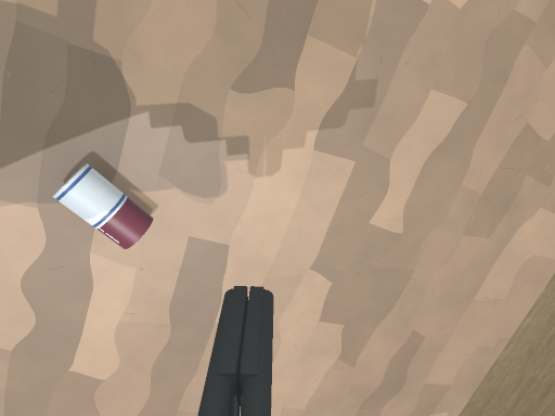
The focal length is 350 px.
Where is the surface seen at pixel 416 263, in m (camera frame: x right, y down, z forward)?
(0.122, 0.049, 0.308)

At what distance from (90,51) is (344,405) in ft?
1.23

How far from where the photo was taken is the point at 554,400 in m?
1.98

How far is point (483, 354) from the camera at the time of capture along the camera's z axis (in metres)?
0.38

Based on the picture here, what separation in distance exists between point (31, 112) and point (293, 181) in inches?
6.34

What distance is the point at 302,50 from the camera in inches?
8.54

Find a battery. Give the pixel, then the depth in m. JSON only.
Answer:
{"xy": [104, 207], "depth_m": 0.200}

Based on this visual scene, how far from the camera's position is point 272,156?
238 mm

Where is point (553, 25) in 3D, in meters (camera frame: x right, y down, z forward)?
(0.198, -0.131, 0.252)

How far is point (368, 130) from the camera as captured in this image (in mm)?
248

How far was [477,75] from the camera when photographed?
252mm

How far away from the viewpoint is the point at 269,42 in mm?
211

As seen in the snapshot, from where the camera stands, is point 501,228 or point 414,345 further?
point 414,345

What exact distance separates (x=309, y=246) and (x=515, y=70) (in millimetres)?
200

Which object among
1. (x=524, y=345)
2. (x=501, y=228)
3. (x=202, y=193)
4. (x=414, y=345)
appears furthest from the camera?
(x=524, y=345)

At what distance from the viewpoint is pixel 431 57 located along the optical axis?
0.24m

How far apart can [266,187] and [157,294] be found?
112mm

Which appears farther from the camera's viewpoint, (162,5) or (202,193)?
(202,193)
